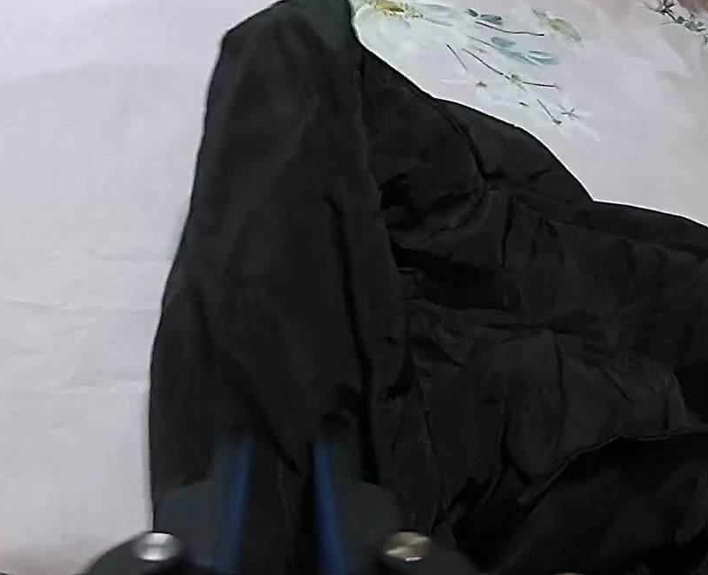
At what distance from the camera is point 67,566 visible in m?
0.131

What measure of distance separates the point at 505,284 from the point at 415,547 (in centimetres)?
15.6

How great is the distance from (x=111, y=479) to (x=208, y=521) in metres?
0.093

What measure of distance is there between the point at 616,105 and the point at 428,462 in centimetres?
42.8

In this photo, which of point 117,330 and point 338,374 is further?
point 117,330

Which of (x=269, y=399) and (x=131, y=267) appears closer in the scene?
(x=269, y=399)

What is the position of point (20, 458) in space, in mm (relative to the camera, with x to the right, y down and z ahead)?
(-105, 55, 143)

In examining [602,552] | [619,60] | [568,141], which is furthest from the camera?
[619,60]

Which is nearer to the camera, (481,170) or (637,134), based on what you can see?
(481,170)

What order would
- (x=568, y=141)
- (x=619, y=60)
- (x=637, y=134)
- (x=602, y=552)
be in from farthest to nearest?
(x=619, y=60), (x=637, y=134), (x=568, y=141), (x=602, y=552)

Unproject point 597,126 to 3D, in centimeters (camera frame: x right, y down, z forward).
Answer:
(19.8, -12.7, 38.9)

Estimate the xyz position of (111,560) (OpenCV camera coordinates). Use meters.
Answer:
(-0.034, 0.040, 0.065)

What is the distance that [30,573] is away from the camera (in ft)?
0.409

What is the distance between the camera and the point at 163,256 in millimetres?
204

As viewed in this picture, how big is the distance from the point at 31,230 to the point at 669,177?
1.446 ft

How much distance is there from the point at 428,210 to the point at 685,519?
14.8cm

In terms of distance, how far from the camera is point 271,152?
0.404 feet

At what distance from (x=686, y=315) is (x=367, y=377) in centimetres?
16.4

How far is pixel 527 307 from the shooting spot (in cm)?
21.2

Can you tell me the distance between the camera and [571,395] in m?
0.151

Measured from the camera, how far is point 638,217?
0.773 ft

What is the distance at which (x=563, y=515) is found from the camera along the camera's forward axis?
0.420 ft

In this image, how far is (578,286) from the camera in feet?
0.718
